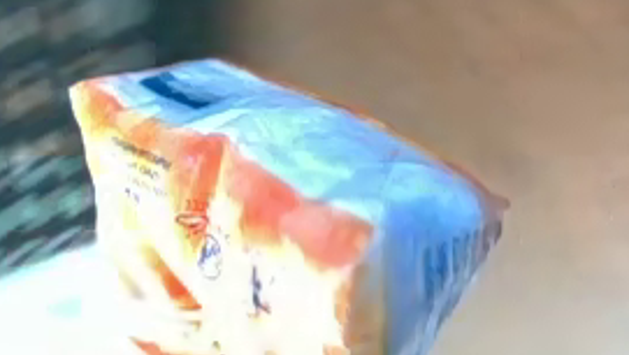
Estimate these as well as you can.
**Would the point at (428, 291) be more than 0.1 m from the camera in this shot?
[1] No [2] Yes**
1

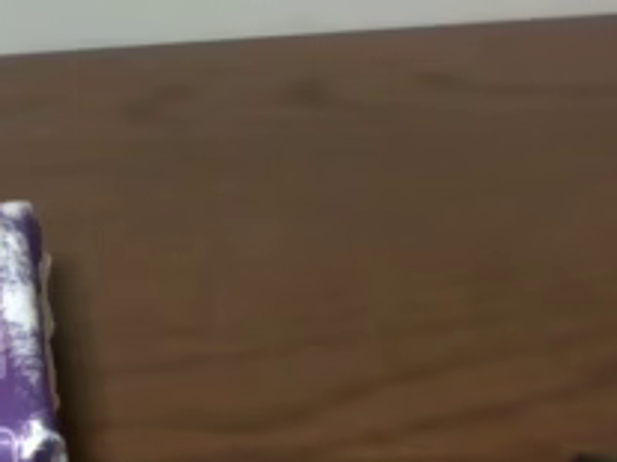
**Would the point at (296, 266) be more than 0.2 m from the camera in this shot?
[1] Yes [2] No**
1

